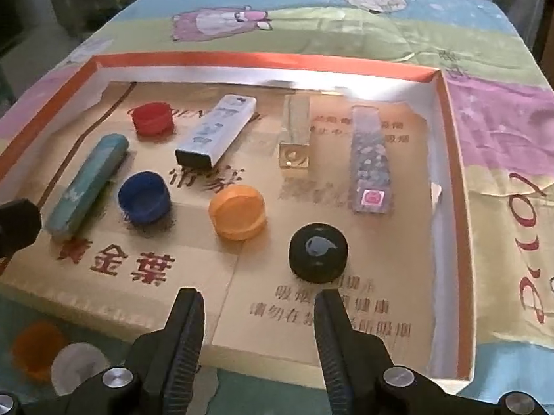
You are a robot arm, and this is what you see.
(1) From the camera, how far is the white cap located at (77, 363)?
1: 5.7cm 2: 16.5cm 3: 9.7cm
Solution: 2
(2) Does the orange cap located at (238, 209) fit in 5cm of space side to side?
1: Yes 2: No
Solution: 1
